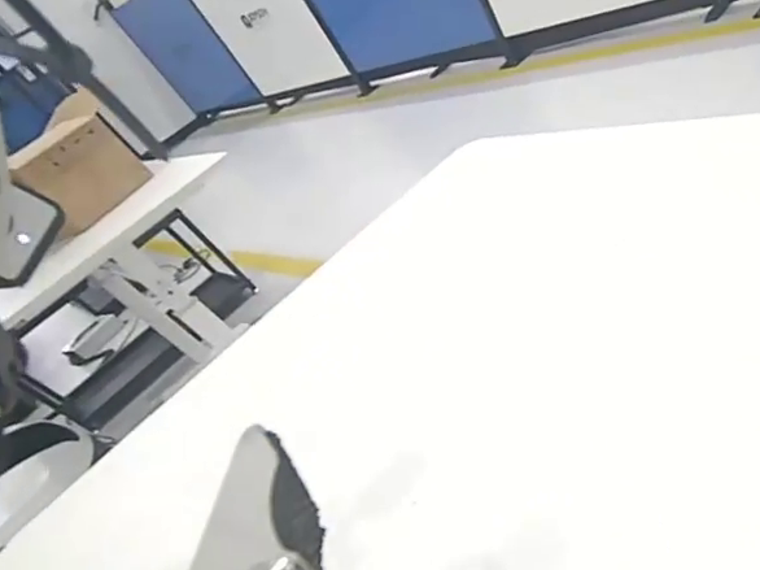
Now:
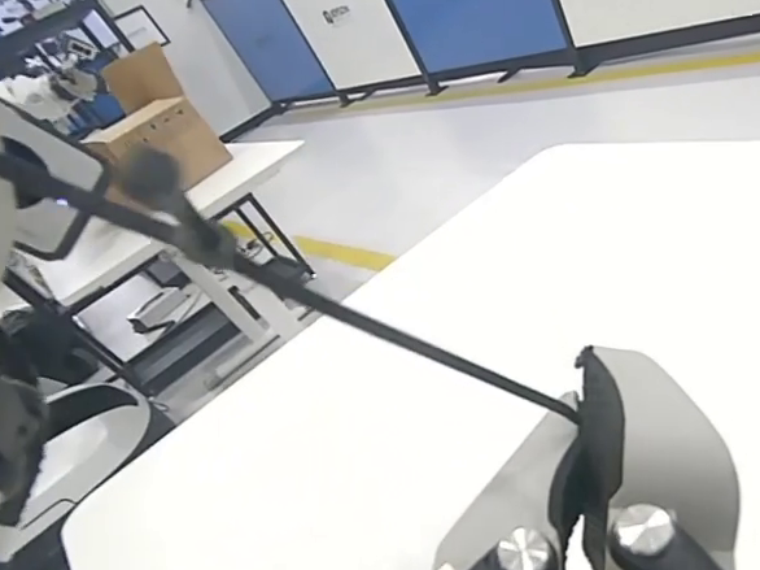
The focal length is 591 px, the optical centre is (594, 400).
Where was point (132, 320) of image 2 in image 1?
[68, 352]
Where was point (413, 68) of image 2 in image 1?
[341, 68]
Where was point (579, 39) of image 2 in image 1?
[507, 29]
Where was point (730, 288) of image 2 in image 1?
[645, 265]
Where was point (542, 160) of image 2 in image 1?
[465, 153]
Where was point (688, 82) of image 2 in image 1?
[619, 65]
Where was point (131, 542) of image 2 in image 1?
out of view
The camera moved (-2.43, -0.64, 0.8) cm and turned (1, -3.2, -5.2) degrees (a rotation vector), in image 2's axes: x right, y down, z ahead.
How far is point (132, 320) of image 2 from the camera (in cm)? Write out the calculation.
Same point in image 1: (68, 352)
Lens distortion: too large to triangulate
Depth ≈ 243.8 cm
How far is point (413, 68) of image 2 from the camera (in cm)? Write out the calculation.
Same point in image 1: (341, 68)
Lens distortion: small
Corrected for the turn = (341, 68) rotated by (-1, 3.2, 5.2) degrees = (411, 69)
Disparity in x = 411 - 413 = -2 px, too small to triangulate
Depth ≈ 362.1 cm
